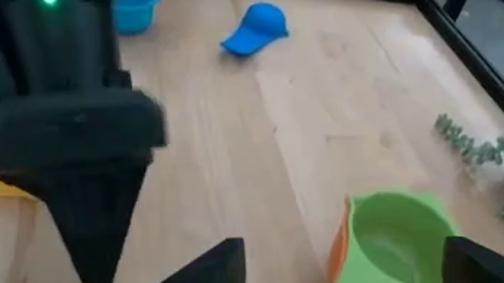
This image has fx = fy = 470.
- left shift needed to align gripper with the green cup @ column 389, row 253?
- No.
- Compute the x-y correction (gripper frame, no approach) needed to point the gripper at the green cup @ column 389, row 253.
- Right: 0.055 m / down: 0.111 m.
